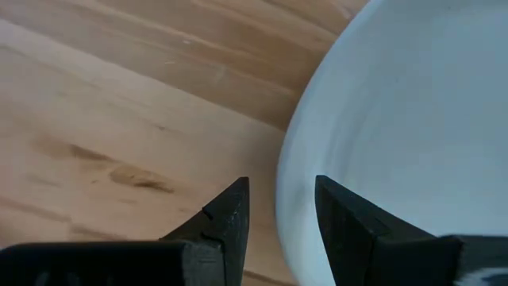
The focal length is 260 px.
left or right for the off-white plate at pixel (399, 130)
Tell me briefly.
The off-white plate at pixel (399, 130) lies to the gripper's right.
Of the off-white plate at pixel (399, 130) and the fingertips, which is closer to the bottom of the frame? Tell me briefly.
The fingertips are closer to the bottom edge than the off-white plate at pixel (399, 130).
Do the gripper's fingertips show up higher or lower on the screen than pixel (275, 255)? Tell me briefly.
The gripper's fingertips are higher in the photo.
